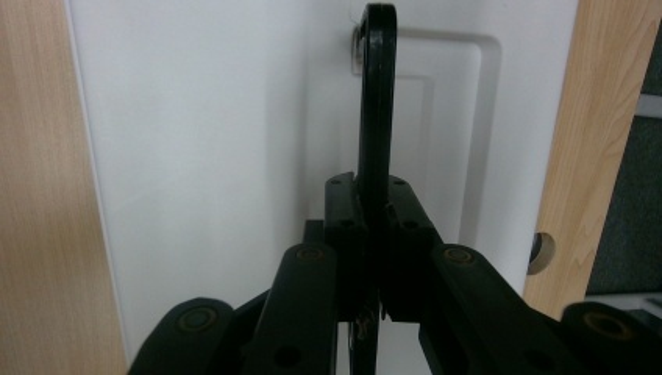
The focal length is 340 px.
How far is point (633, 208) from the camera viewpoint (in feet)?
3.94

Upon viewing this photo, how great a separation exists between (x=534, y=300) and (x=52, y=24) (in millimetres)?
490

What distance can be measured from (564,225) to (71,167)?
44.6cm

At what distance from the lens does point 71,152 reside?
0.741ft

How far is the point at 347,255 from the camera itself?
80mm

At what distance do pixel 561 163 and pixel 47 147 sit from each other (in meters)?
0.43

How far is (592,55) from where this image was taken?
0.30 metres

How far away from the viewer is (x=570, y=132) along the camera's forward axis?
1.062 feet

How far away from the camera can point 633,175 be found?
115.5 centimetres

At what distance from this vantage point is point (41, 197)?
0.752ft

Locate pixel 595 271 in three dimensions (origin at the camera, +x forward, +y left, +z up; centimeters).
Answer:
(124.1, -98.3, -30.6)

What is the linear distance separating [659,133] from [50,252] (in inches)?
62.77

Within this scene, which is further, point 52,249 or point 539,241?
point 539,241

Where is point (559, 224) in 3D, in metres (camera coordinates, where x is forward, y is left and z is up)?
(0.354, -0.242, -0.038)

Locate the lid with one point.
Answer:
(211,132)

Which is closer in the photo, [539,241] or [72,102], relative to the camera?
[72,102]

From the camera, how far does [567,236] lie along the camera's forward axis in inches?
14.24

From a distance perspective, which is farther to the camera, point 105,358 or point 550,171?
point 550,171
